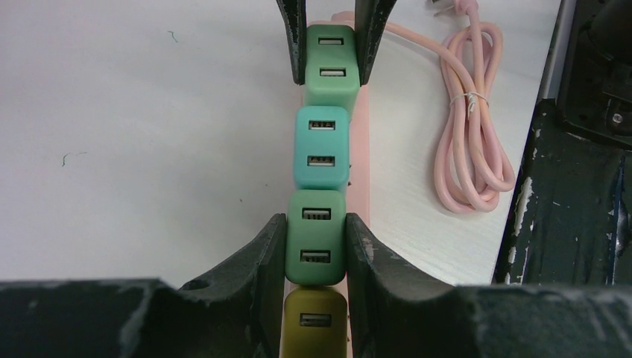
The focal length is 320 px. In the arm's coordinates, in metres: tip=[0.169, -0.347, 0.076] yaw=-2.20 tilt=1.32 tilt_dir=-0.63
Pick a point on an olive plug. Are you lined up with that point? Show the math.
Olive plug: at (313, 320)
Going straight down, the gripper lands at: (316, 220)
Error right in the picture ≈ -0.001 m
Error up in the picture ≈ -0.043 m
Picture right, in the arm's axes = (cos(yaw), sin(yaw)) = (cos(-2.20), sin(-2.20)) = (-0.589, -0.808)
Picture up, in the arm's axes = (-sin(yaw), cos(yaw)) = (0.808, -0.589)
Move = error right * picture right + error up * picture up = -0.001 * (-0.589, -0.808) + (-0.043) * (0.808, -0.589) = (-0.034, 0.026) m
Target = tip + move = (0.169, -0.347) + (-0.034, 0.026) = (0.135, -0.321) m
Length of the move = sqrt((-0.034)^2 + 0.026^2) = 0.043 m
Lined up (within 0.02 m)? 0.043 >= 0.02, so no
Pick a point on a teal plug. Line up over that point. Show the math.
Teal plug: at (321, 147)
Going straight down, the gripper lands at: (316, 220)
Error right in the picture ≈ 0.003 m
Error up in the picture ≈ 0.030 m
Picture right, in the arm's axes = (cos(yaw), sin(yaw)) = (cos(-2.20), sin(-2.20)) = (-0.589, -0.808)
Picture up, in the arm's axes = (-sin(yaw), cos(yaw)) = (0.808, -0.589)
Move = error right * picture right + error up * picture up = 0.003 * (-0.589, -0.808) + 0.030 * (0.808, -0.589) = (0.022, -0.020) m
Target = tip + move = (0.169, -0.347) + (0.022, -0.020) = (0.191, -0.367) m
Length of the move = sqrt(0.022^2 + (-0.020)^2) = 0.030 m
Already lined up (within 0.02 m)? 0.030 >= 0.02, so no
